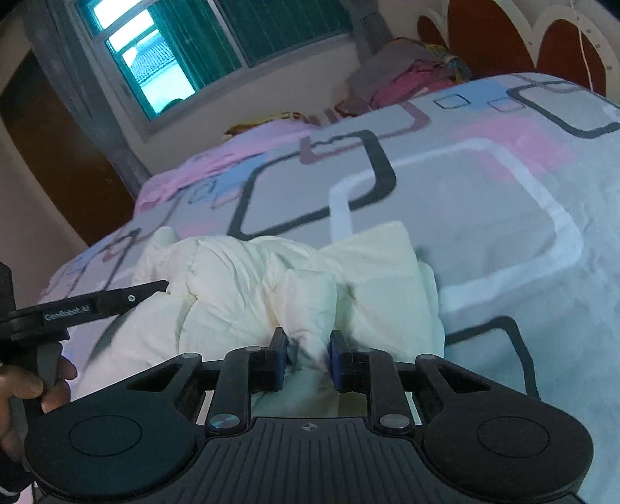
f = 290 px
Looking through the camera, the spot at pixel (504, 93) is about 40.3 centimetres away.
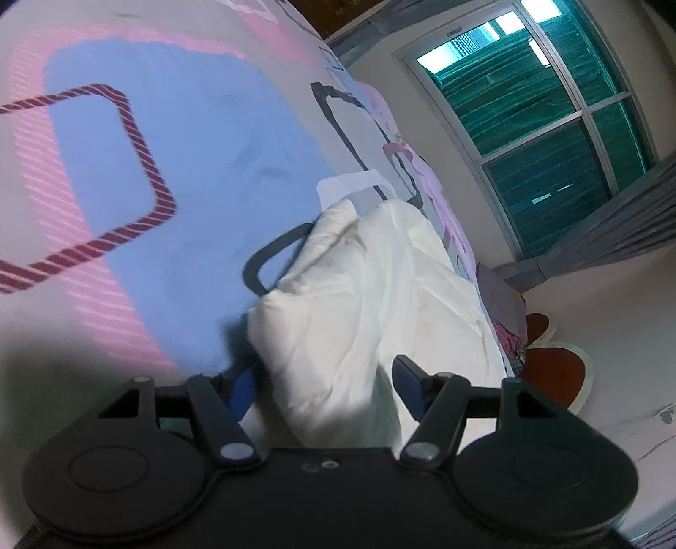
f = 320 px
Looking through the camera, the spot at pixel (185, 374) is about 12.3 centimetres away.
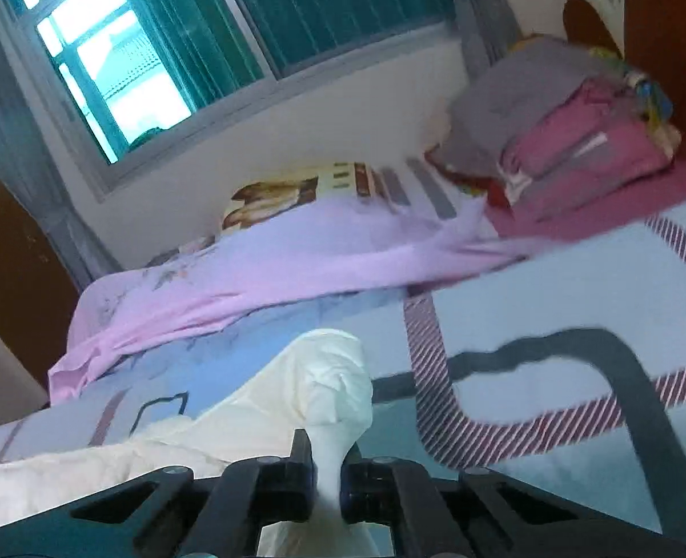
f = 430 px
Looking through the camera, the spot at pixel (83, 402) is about 40.3 centimetres away.
